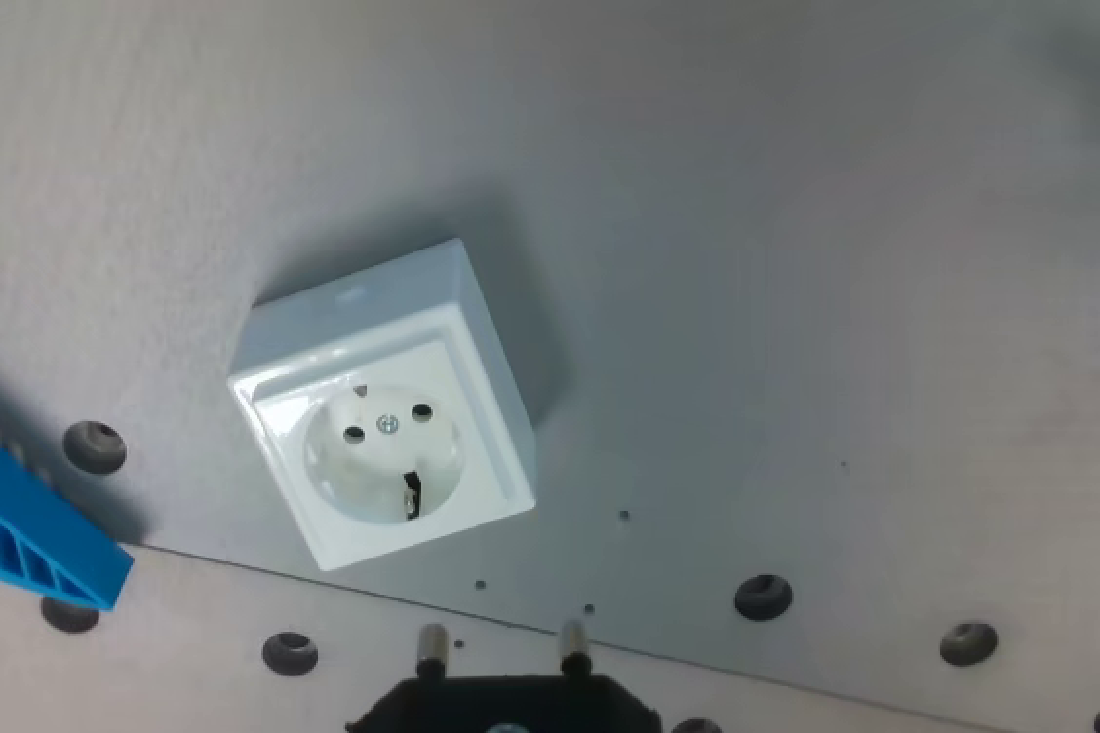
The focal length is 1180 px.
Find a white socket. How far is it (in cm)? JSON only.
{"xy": [369, 381], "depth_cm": 28.1}
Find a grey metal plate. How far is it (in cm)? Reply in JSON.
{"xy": [781, 238], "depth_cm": 31.7}
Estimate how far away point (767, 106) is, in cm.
30.0
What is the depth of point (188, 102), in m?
0.30
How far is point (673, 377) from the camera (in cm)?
33.6
